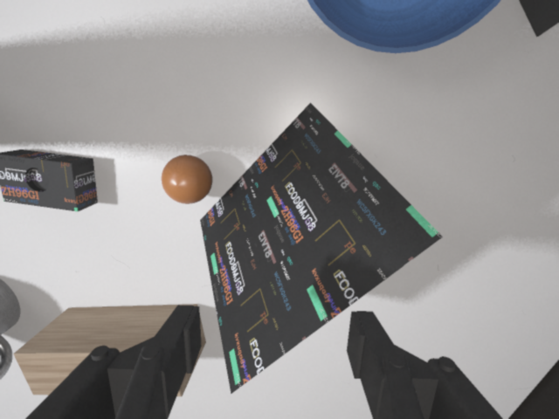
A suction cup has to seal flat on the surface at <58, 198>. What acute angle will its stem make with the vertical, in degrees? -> 0
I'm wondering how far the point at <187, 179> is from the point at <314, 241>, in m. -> 0.110
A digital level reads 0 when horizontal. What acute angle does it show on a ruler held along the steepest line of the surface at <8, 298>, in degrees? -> 90
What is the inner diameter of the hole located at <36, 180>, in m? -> 0.021
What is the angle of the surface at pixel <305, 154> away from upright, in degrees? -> 33
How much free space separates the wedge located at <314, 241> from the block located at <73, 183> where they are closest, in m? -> 0.098
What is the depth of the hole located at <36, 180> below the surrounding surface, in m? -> 0.006
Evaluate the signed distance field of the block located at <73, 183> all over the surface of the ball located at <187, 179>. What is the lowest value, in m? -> 0.074
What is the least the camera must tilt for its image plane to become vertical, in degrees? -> 70
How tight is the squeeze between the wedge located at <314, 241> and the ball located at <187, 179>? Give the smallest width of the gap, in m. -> 0.015
